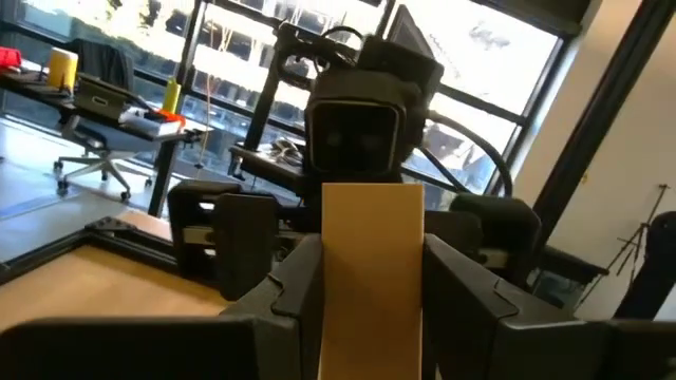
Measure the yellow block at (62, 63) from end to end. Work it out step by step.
Real span: about 20.8 cm
Edges: (59, 87), (65, 50)
Span in the image = sqrt((65 - 59)^2 + (87 - 50)^2) = 37 px
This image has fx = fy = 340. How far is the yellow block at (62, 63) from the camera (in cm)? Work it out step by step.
Depth = focal length * real span / span in the image = 340 * 20.8 / 37 = 191.1 cm
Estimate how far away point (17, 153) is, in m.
2.78
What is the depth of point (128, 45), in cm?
317.4
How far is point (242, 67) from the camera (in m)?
3.24
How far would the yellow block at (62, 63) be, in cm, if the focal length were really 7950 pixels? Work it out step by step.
Depth = focal length * real span / span in the image = 7950 * 20.8 / 37 = 4469.2 cm
